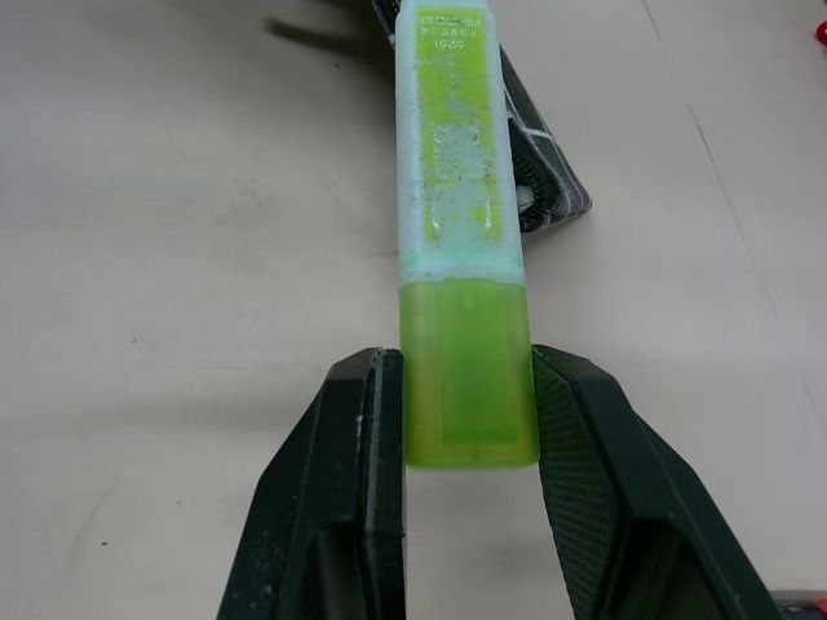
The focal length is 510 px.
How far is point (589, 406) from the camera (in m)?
0.071
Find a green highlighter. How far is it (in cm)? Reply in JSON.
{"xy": [467, 341], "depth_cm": 9.1}
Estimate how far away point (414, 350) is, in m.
0.091
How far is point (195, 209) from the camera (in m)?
0.192
